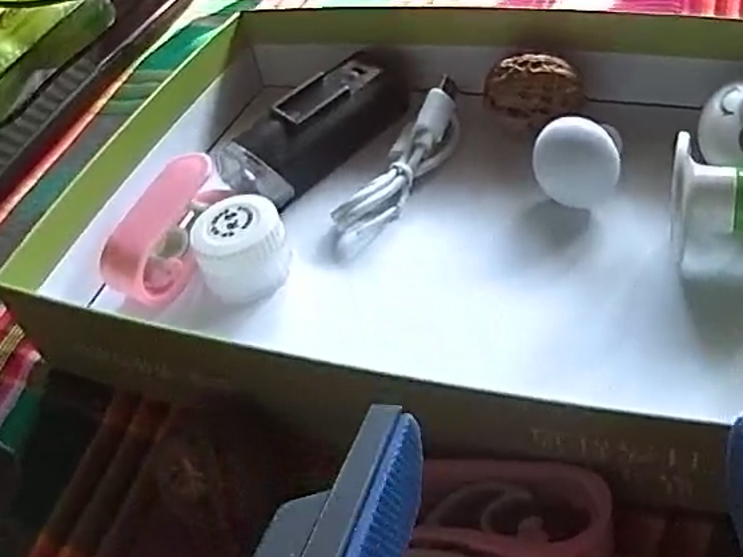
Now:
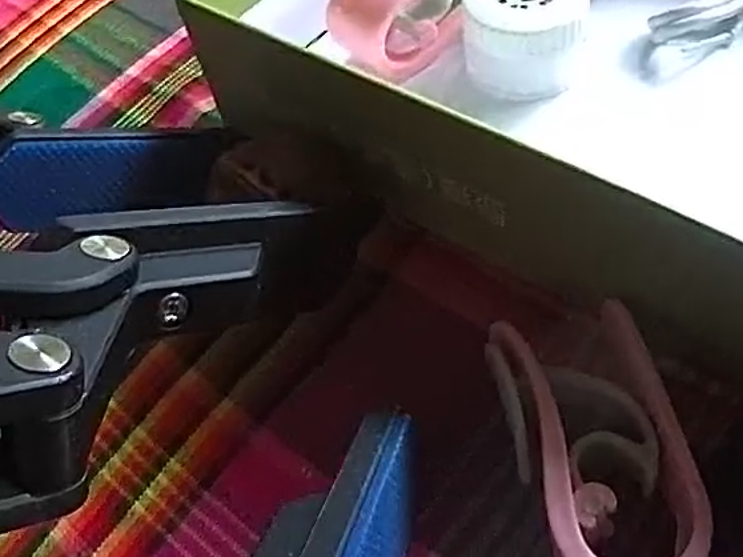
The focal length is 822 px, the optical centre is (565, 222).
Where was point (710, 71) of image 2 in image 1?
[386, 240]
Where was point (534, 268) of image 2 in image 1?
[269, 419]
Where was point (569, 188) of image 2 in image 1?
[259, 360]
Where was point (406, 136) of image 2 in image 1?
[160, 350]
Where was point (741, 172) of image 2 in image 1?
[414, 312]
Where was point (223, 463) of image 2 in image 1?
out of view
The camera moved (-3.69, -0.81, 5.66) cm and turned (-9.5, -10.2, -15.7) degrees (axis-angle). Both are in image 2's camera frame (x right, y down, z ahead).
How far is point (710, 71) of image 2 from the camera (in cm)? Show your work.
Match in image 1: (386, 240)
Lens distortion: small
Corrected for the turn = (386, 240) rotated by (9.5, 10.2, 15.7) degrees = (553, 76)
Disparity in x = 553 − 710 = -157 px
Pixels from centre = 553 − 565 = -12 px
Depth = (focal length × move right − pixels from centre × move ahead) ÷ disparity = (822 × (-3.69) − (-12) × 5.66) ÷ (-157) = (-3033.18 − (-67.92)) ÷ (-157) = -2965.26 ÷ (-157) = 18.9 cm
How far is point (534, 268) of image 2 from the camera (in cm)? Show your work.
Match in image 1: (269, 419)
Lens distortion: too large to triangulate
Depth ≈ 13.6 cm
